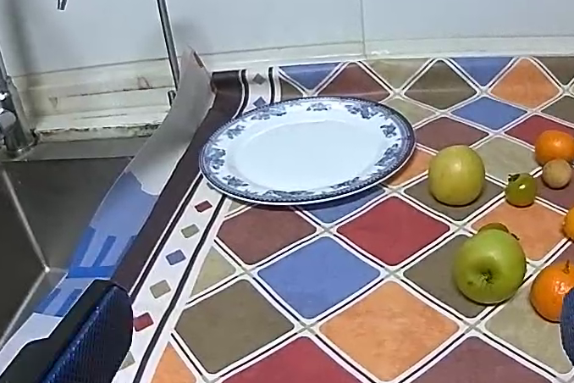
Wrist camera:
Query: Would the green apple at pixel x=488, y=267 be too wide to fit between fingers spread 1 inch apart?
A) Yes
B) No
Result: A
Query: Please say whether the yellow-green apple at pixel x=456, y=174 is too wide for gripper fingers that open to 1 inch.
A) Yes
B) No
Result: A
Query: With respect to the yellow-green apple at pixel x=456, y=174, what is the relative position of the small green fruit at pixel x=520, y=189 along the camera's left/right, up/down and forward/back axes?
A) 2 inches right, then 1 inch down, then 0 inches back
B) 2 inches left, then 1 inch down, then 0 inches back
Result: A
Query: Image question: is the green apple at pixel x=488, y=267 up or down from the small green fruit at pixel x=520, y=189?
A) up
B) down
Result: B
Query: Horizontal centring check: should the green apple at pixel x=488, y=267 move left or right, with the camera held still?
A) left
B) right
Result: A
